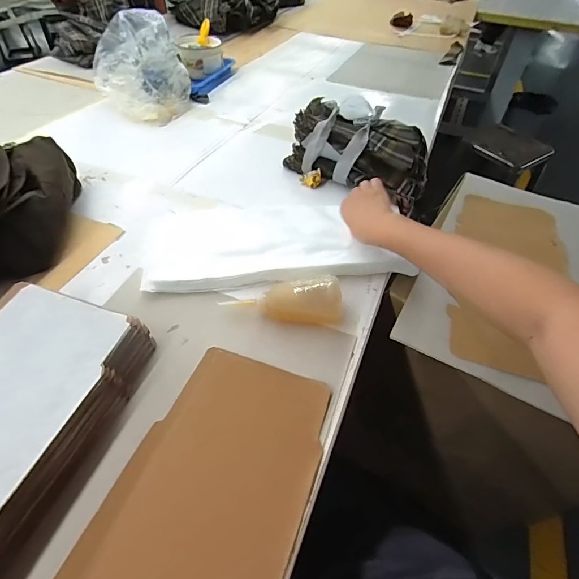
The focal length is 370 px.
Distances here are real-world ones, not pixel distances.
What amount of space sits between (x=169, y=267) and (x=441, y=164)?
1426 mm

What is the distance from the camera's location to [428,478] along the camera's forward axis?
749 mm

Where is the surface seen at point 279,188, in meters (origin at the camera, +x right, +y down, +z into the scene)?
(-0.020, -0.199, 0.731)

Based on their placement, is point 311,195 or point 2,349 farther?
point 311,195

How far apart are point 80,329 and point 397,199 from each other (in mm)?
550

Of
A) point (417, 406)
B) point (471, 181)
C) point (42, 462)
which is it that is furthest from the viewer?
point (471, 181)

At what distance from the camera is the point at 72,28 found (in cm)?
112.9

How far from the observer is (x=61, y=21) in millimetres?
1149

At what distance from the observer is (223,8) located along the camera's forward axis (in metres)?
1.34

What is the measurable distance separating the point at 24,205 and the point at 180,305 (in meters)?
0.27

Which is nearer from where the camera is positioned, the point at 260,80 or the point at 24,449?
the point at 24,449

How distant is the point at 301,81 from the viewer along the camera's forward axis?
1.14 meters

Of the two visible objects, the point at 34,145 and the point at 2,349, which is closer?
the point at 2,349

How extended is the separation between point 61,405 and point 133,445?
0.296 ft

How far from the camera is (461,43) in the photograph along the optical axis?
137.0cm

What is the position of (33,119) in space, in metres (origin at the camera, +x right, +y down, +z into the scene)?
(-0.637, -0.423, 0.921)

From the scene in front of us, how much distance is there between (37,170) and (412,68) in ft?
3.93

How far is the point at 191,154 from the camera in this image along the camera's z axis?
2.693 ft

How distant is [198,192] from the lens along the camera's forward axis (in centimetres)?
71.8

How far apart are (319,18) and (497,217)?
134.3 centimetres

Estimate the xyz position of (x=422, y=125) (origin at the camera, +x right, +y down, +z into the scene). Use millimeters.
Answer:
(338, -418, 946)

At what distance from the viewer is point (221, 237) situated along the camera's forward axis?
651mm

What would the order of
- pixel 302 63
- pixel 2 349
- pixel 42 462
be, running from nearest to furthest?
pixel 42 462 < pixel 2 349 < pixel 302 63
